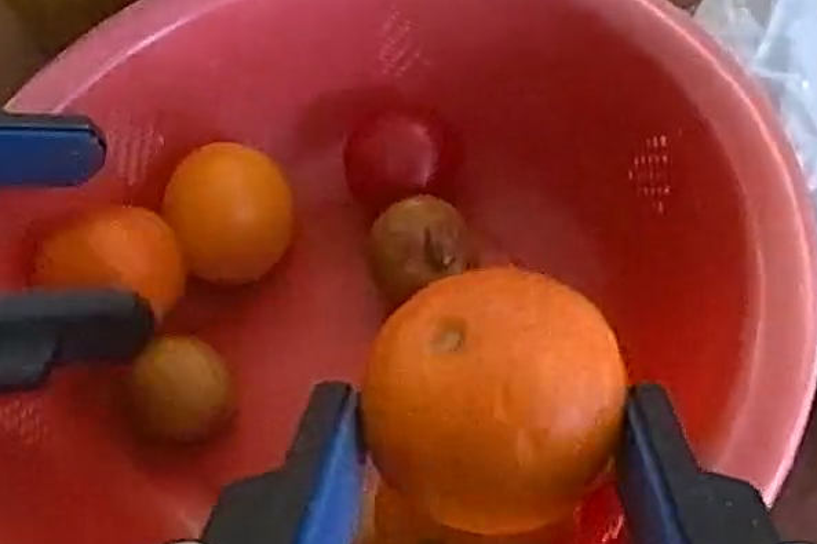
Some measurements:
**Measuring x from the photo's centre, increasing to the left, is the pink plastic colander bowl @ [626, 167]'s horizontal error positive or negative?**
negative

**Should a centred tool travel towards or away from the left side of the frame to grab the pink plastic colander bowl @ [626, 167]?**
away from

